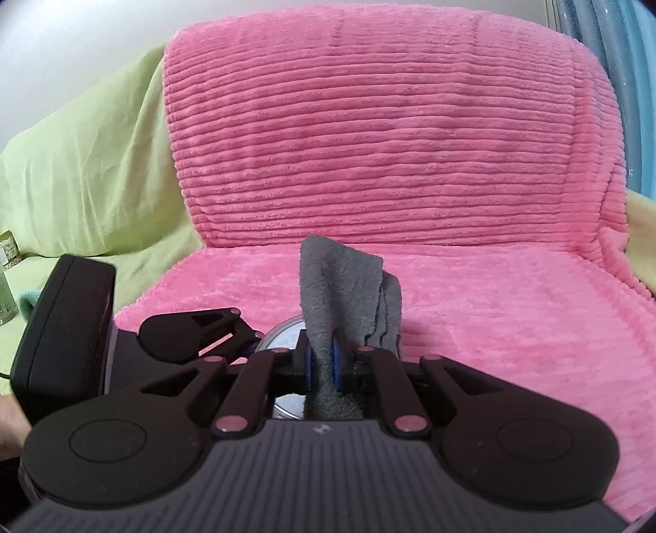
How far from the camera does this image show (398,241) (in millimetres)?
485

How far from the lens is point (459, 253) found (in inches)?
17.88

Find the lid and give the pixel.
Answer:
(285, 334)

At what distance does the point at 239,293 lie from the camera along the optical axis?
0.40 meters

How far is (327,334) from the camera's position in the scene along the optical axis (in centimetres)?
12.0

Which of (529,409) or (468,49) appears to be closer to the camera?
(529,409)

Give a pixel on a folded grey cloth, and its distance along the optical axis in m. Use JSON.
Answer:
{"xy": [340, 283], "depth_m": 0.146}

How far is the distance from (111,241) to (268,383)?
72.1cm

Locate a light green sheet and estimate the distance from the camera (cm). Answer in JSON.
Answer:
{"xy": [82, 172], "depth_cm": 54.4}

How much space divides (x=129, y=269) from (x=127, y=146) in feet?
0.85

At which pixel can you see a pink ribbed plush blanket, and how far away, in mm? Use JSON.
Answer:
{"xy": [390, 135], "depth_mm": 416}

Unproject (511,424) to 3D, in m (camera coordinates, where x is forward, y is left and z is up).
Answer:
(0.049, -0.040, -0.034)

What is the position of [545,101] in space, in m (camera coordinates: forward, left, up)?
(0.358, -0.375, 0.271)

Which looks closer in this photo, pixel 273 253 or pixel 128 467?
pixel 128 467

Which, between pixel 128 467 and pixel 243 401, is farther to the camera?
pixel 243 401

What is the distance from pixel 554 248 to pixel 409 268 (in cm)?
29.8

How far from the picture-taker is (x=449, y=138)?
407mm

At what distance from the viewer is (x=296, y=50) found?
386 millimetres

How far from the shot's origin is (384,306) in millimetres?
159

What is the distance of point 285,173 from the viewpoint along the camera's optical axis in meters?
0.46

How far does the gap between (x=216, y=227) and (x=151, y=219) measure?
6.96 inches
